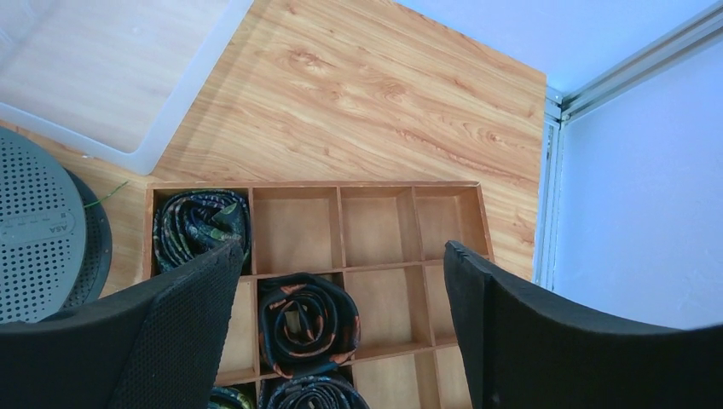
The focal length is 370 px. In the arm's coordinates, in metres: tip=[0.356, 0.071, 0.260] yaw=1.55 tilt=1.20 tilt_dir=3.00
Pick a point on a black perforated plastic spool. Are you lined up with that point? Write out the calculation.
Black perforated plastic spool: pixel (41, 204)
Spot straight below the gripper: (284, 287)
Error right in the image ≈ -0.185 m
Error up in the image ≈ 0.053 m
Image right, in the arm's axes = (cos(yaw), sin(yaw)) = (cos(1.55), sin(1.55)) = (0.021, 1.000)
Image up, in the arm's axes = (-sin(yaw), cos(yaw)) = (-1.000, 0.021)
Move = error right × image right + error up × image up = -0.185 × (0.021, 1.000) + 0.053 × (-1.000, 0.021) = (-0.057, -0.184) m
Goal = tip + move = (0.356, 0.071) + (-0.057, -0.184) = (0.299, -0.113) m
Length of the move = √((-0.057)² + (-0.184)²) = 0.193 m
Lined up (within 0.02 m)? 0.193 ≥ 0.02, so no
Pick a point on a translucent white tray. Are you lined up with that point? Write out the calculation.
Translucent white tray: pixel (109, 61)
Spot straight below the gripper: (284, 287)
Error right in the image ≈ -0.189 m
Error up in the image ≈ 0.227 m
Image right, in the arm's axes = (cos(yaw), sin(yaw)) = (cos(1.55), sin(1.55)) = (0.021, 1.000)
Image up, in the arm's axes = (-sin(yaw), cos(yaw)) = (-1.000, 0.021)
Move = error right × image right + error up × image up = -0.189 × (0.021, 1.000) + 0.227 × (-1.000, 0.021) = (-0.231, -0.184) m
Goal = tip + move = (0.356, 0.071) + (-0.231, -0.184) = (0.125, -0.113) m
Length of the move = √((-0.231)² + (-0.184)²) = 0.295 m
Lined up (within 0.02 m)? 0.295 ≥ 0.02, so no
